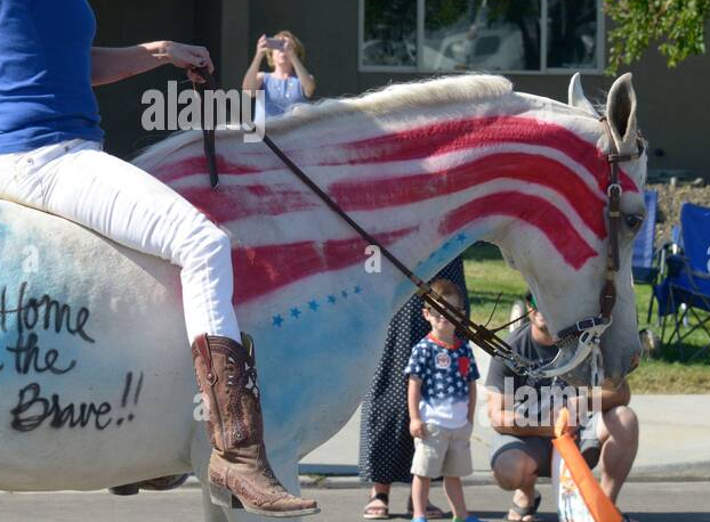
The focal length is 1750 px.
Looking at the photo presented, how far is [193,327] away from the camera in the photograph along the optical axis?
14.7 ft

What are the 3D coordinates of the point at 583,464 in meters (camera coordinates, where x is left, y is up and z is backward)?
(-1.21, -1.08, -9.48)

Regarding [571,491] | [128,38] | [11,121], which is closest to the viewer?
[11,121]

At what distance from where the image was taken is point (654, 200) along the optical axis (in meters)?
16.9

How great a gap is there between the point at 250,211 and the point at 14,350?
31.7 inches

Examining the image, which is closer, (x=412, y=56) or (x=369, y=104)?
(x=369, y=104)

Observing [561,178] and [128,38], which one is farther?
[128,38]

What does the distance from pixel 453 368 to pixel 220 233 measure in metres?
5.39

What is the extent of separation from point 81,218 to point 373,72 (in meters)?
21.3

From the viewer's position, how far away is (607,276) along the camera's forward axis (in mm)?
5295

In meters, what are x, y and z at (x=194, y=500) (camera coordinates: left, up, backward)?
(0.96, -1.44, -10.49)

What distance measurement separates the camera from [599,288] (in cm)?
529

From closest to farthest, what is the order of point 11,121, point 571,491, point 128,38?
point 11,121, point 571,491, point 128,38

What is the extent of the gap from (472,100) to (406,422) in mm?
5049

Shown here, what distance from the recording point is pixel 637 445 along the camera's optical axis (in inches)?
403

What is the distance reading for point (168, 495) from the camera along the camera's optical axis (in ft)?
34.8

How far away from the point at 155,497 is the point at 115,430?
5.99 metres

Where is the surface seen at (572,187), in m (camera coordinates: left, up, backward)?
(-0.64, 0.22, -5.25)

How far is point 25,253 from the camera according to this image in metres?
4.52

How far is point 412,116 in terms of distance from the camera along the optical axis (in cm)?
517

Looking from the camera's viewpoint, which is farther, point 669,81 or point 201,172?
point 669,81

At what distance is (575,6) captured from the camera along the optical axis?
26.4m

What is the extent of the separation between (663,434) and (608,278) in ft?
23.9
